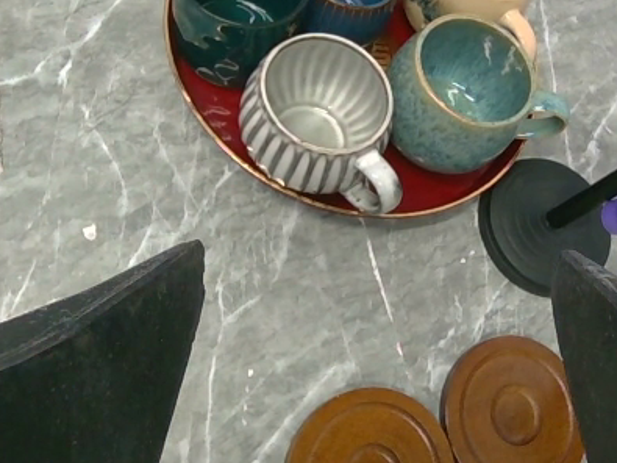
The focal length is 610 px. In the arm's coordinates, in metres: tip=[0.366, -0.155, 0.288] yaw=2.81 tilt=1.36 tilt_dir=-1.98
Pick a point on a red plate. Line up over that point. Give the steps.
Red plate: at (428, 193)
Where the gripper would land: (247, 401)
Error right in the picture ≈ 0.115 m
Error up in the picture ≈ 0.155 m
Picture right, in the arm's axes = (cos(yaw), sin(yaw)) = (cos(2.81), sin(2.81)) = (-0.946, 0.326)
Picture up, in the arm's axes = (-sin(yaw), cos(yaw)) = (-0.326, -0.946)
Move = error right · picture right + error up · picture up = 0.115 · (-0.946, 0.326) + 0.155 · (-0.326, -0.946) = (-0.159, -0.109) m
Target = tip + move = (0.366, -0.155) + (-0.159, -0.109) = (0.207, -0.264) m
Length of the move = √((-0.159)² + (-0.109)²) = 0.193 m
Already lined up (within 0.02 m)? 0.193 ≥ 0.02, so no
